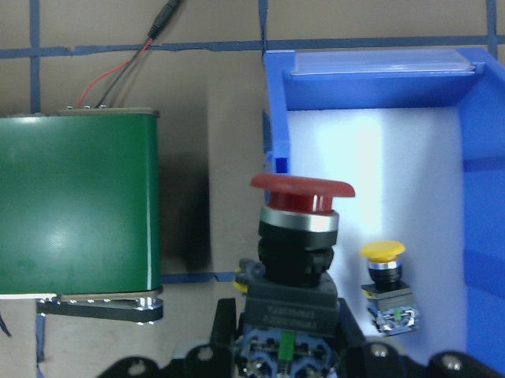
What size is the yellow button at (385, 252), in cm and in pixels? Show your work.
Physical span ≈ 3.6 cm
Edges: (360, 252), (402, 252)
Span in pixels = 402 − 360 = 42 px
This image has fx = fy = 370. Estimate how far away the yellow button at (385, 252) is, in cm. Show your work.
Depth = focal length × physical span / span in pixels = 370 × 3.6 / 42 = 31.7 cm
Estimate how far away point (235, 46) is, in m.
0.380
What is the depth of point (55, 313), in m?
0.330
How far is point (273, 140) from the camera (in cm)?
24.4
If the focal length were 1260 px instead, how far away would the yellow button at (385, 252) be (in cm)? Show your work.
Depth = focal length × physical span / span in pixels = 1260 × 3.6 / 42 = 108.0 cm
